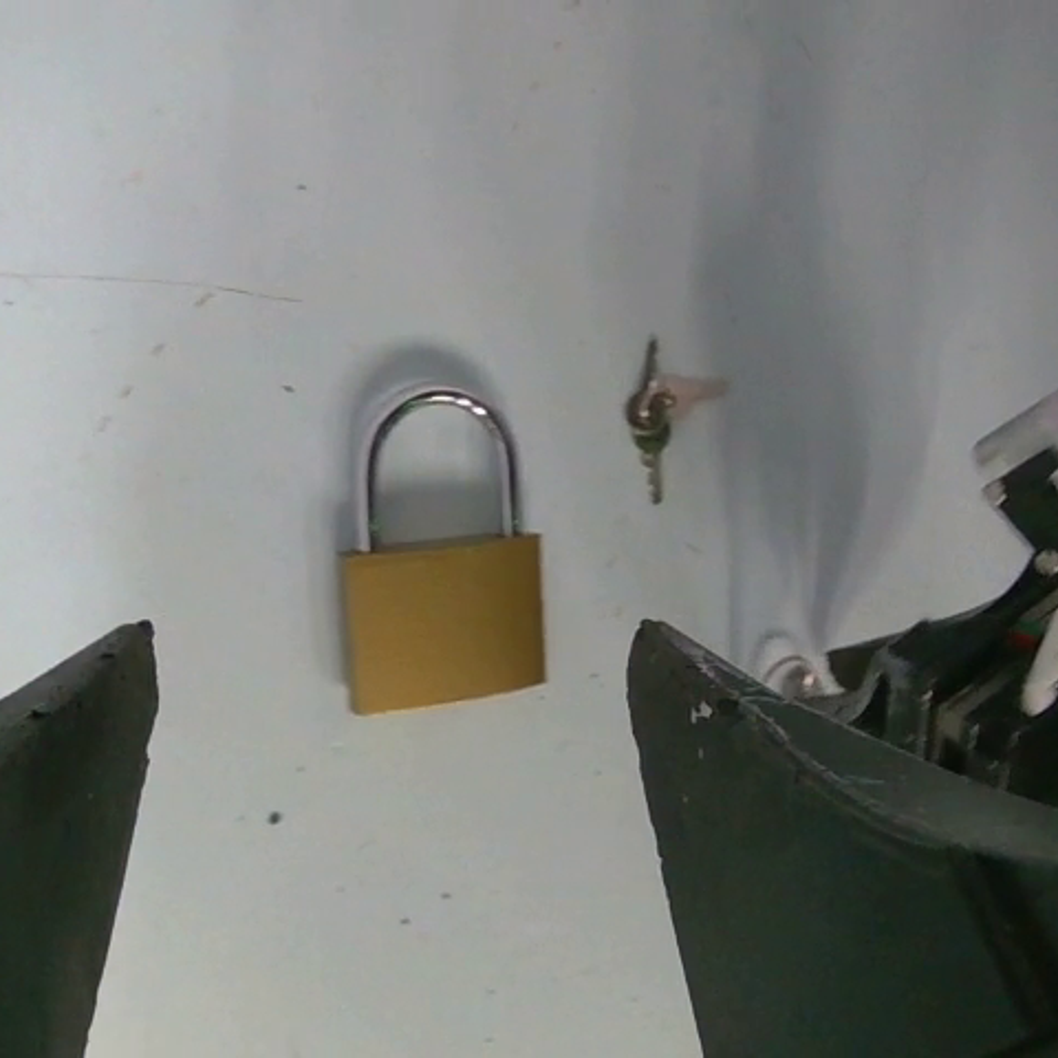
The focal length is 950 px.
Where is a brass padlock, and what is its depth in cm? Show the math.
Pixel: (444, 596)
Edges: (427, 389), (451, 701)
Apparent size = √((451 - 427)² + (701 - 389)²) = 313 px
True size ≈ 9.8 cm
Depth = focal length · true size / apparent size = 950 · 9.8 / 313 = 29.7 cm
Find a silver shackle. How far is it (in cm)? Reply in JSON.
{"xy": [437, 395], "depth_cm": 29.8}
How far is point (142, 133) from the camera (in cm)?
26.2
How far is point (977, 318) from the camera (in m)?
0.381
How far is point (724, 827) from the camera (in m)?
0.106
